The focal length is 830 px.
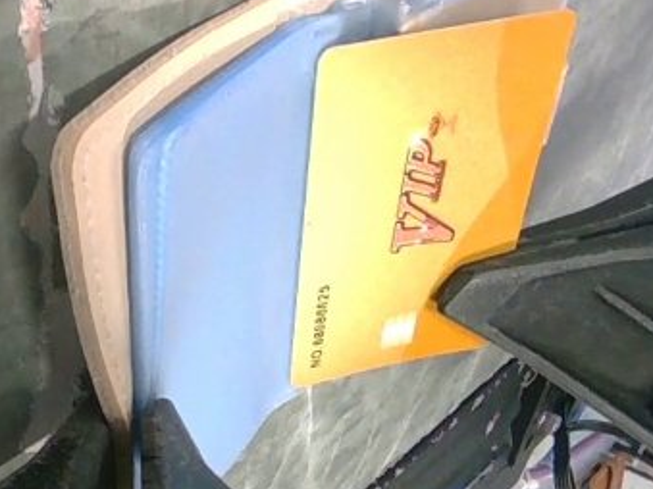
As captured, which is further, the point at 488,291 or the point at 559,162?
the point at 559,162

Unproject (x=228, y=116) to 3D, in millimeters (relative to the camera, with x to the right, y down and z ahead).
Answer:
(-16, -20, 134)

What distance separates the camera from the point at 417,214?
185 mm

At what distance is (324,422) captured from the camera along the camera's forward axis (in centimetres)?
24.2

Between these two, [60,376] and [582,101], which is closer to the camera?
[60,376]

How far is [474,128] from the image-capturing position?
0.590 ft

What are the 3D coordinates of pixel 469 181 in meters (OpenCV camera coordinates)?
(0.029, -0.013, 0.187)

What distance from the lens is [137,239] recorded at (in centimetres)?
12.5

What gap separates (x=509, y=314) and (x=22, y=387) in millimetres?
120

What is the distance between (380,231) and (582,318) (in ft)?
0.202

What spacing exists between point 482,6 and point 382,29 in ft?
0.137

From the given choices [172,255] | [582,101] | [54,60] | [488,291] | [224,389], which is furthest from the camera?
[582,101]

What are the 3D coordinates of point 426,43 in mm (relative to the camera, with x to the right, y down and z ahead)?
(17, -37, 163)

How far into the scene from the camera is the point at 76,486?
95mm

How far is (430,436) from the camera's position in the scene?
1.115ft

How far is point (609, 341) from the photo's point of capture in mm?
219

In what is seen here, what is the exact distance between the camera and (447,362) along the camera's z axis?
1.015 ft

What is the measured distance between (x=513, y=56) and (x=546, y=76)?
1.1 cm

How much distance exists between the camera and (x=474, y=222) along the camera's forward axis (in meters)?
0.195

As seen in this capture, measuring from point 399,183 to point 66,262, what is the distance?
80mm

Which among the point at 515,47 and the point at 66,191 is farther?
the point at 515,47

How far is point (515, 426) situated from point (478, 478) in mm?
34

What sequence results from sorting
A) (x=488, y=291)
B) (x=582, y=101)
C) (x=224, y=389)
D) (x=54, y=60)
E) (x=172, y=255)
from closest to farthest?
1. (x=54, y=60)
2. (x=172, y=255)
3. (x=224, y=389)
4. (x=488, y=291)
5. (x=582, y=101)
